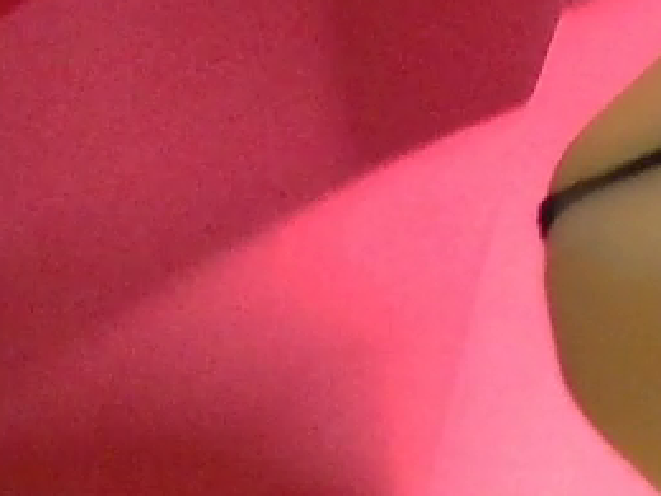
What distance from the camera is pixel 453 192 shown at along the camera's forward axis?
8.7cm

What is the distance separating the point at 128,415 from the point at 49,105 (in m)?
0.02

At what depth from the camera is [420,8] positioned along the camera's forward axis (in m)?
0.08

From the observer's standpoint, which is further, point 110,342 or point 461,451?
point 461,451

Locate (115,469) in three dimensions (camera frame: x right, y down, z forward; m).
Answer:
(-0.016, 0.017, 0.075)

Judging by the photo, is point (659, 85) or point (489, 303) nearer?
point (659, 85)

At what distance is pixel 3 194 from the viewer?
0.214ft

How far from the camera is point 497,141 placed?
0.291 feet

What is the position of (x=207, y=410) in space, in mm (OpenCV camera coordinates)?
(-10, 13, 78)

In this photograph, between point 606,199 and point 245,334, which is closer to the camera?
point 606,199

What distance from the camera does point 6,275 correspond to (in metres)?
0.07

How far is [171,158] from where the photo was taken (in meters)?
0.07

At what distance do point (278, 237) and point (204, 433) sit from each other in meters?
0.02

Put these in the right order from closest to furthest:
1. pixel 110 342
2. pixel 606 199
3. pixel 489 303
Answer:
pixel 606 199 → pixel 110 342 → pixel 489 303

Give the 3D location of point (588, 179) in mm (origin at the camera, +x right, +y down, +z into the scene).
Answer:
(14, -4, 54)

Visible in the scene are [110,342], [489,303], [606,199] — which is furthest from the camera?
[489,303]

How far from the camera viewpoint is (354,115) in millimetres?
79

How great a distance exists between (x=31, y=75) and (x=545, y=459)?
0.07 meters

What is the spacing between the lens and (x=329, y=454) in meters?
0.09

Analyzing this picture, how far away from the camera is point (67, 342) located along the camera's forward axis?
7.0cm
